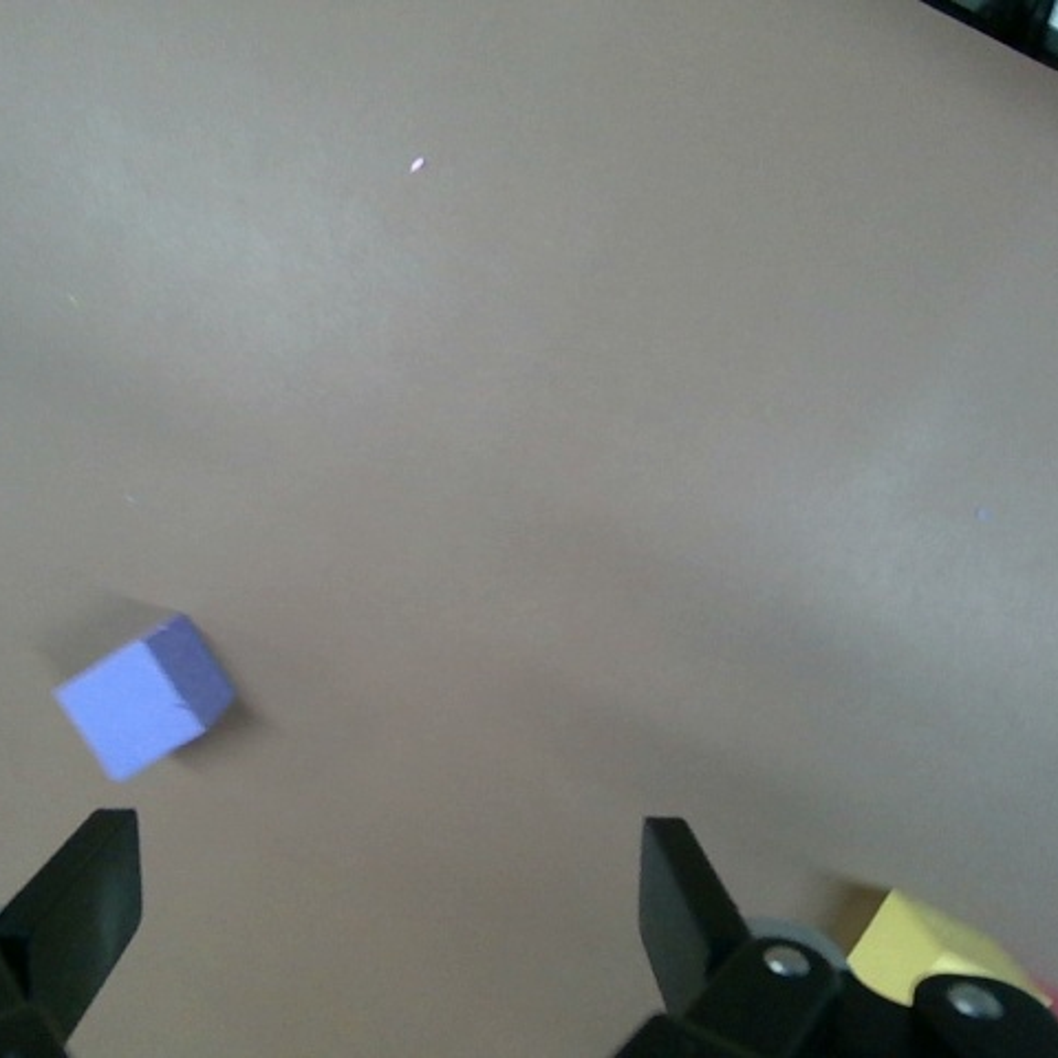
Operator: Let's figure out how wide the purple cube at (148, 697) is.
Robot: Approximately 0.081 m
Operator: What's the distance from my viewpoint to the purple cube at (148, 697)?
Robot: Approximately 0.449 m
